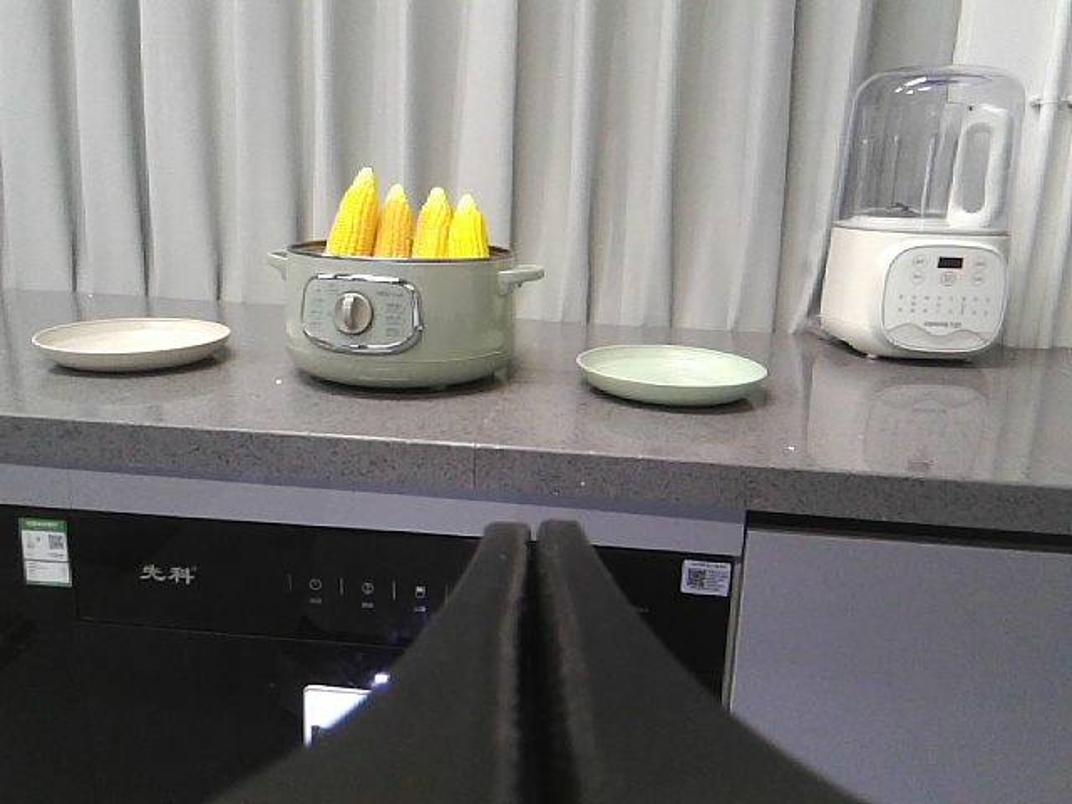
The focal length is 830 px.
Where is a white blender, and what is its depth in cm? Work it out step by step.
Pixel: (917, 258)
Opposite edges: (908, 355), (933, 67)
Apparent span = √((933 - 908)² + (355 - 67)²) = 289 px
Real span ≈ 35.9 cm
Distance = focal length × real span / apparent span = 830 × 35.9 / 289 = 103.1 cm
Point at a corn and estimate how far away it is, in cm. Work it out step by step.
Pixel: (352, 235)
Opposite edges: (339, 208), (378, 218)
Apparent span = √((378 - 339)² + (218 - 208)²) = 40 px
Real span ≈ 4.3 cm
Distance = focal length × real span / apparent span = 830 × 4.3 / 40 = 89.2 cm
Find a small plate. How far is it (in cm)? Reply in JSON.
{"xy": [657, 367], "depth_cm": 94.1}
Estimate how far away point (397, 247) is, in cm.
93.9
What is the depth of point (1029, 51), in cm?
114.6
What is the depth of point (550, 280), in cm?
129.7
